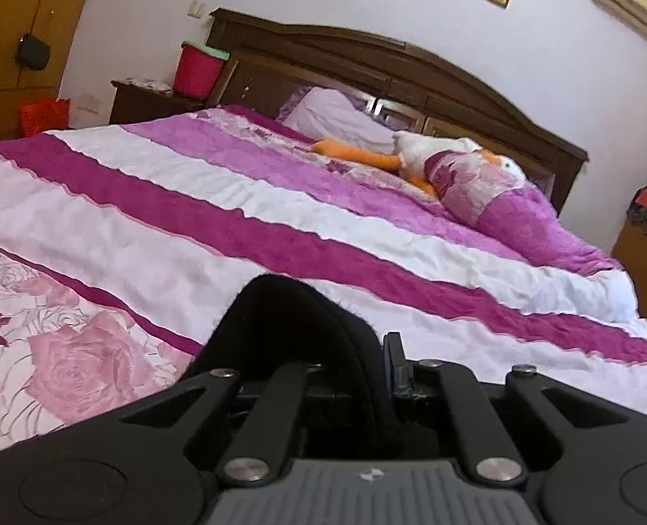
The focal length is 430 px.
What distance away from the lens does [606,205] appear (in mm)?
2142

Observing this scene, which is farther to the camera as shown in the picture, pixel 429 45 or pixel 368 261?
pixel 429 45

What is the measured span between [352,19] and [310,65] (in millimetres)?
333

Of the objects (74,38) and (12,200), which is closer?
(12,200)

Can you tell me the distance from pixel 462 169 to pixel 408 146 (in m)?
0.418

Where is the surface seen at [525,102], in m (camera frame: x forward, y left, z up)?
(1.998, -1.072, 0.863)

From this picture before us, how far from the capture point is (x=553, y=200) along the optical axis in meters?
2.134

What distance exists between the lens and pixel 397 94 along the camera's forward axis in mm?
2017

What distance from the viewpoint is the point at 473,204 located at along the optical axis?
1.162m

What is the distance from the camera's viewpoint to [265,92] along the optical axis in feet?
6.388

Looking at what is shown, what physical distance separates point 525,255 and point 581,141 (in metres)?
1.512

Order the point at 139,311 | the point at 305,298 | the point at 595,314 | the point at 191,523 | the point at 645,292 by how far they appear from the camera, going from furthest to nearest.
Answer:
1. the point at 645,292
2. the point at 595,314
3. the point at 139,311
4. the point at 305,298
5. the point at 191,523

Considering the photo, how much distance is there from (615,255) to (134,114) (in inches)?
109.69

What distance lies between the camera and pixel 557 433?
0.209 feet

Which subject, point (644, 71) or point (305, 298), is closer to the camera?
point (305, 298)

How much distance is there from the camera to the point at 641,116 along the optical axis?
6.318ft

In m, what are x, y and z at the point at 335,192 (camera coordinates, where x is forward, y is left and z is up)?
(1.115, -0.030, 0.185)

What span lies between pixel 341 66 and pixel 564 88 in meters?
1.236

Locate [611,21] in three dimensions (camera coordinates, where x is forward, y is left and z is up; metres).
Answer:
(1.752, -1.626, 1.397)

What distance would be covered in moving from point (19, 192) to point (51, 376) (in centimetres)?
37.4

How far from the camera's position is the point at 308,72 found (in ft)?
6.448

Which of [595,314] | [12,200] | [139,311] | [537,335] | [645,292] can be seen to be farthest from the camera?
[645,292]

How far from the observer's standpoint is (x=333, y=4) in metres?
1.912
